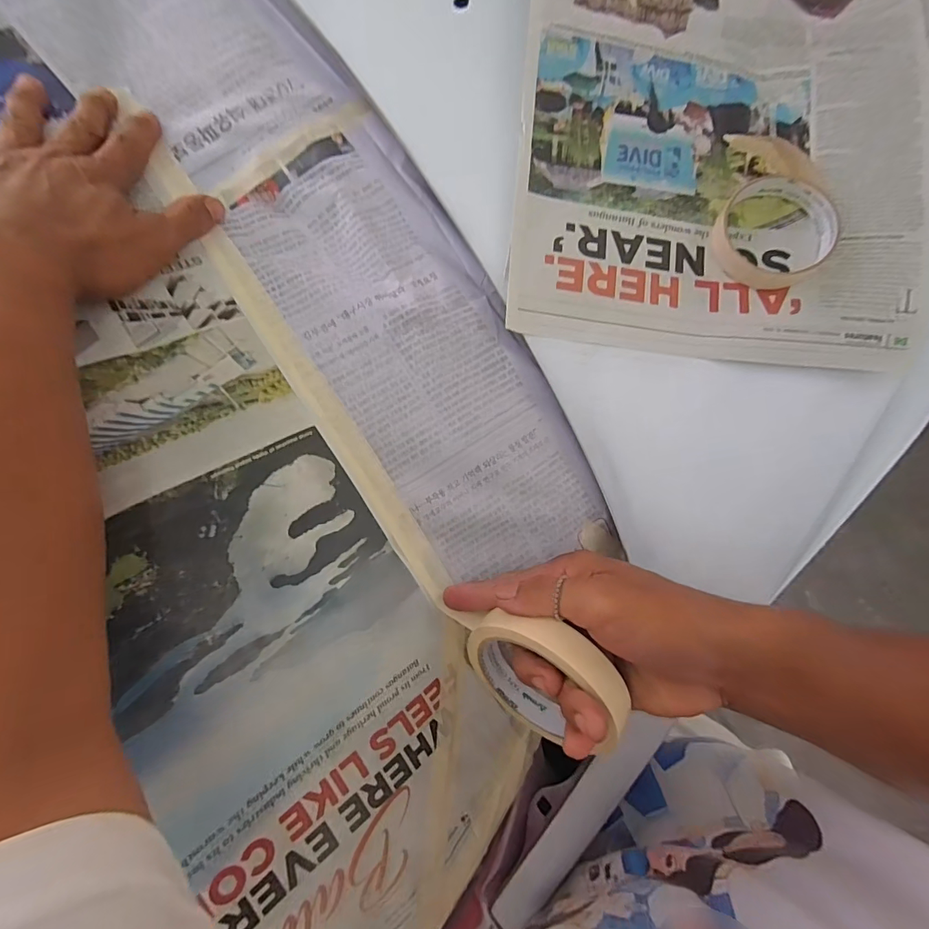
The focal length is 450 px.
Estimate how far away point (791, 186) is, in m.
0.33
